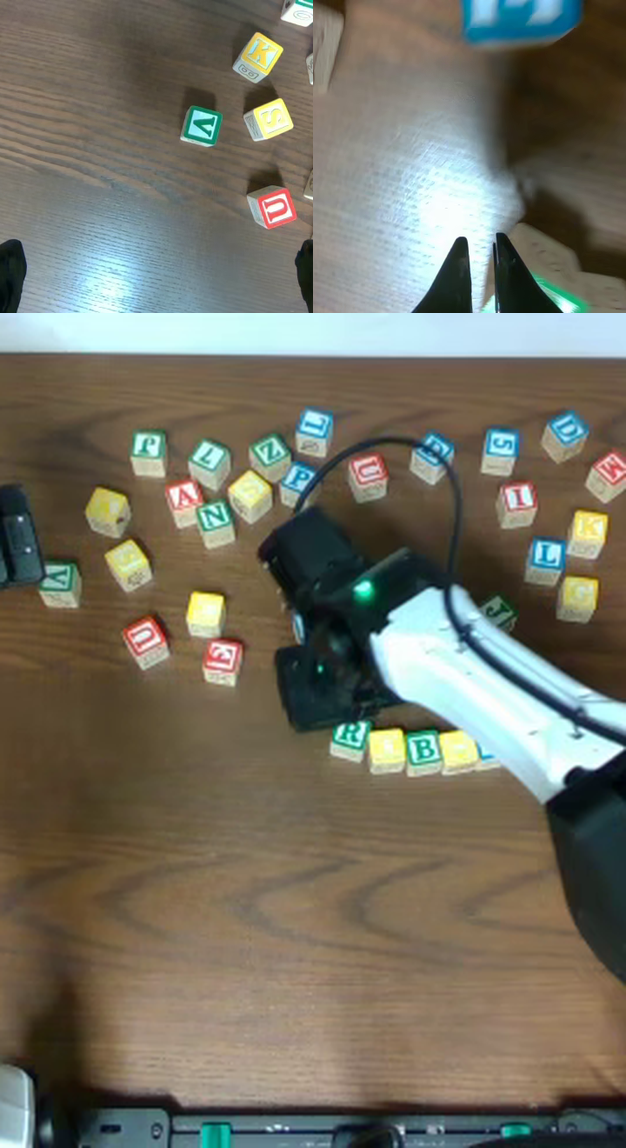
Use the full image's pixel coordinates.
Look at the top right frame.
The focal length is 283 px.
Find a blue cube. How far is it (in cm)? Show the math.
Position in the image: (520, 17)
Endpoints: (462, 24), (578, 24)
Span in pixels = 578 − 462 = 116 px
True span ≈ 3.0 cm
Distance = focal length × true span ÷ span in pixels = 283 × 3.0 ÷ 116 = 7.3 cm
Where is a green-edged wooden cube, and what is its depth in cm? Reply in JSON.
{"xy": [547, 266], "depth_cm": 12.0}
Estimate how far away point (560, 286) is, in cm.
11.8
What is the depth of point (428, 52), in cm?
11.0
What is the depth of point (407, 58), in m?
0.112
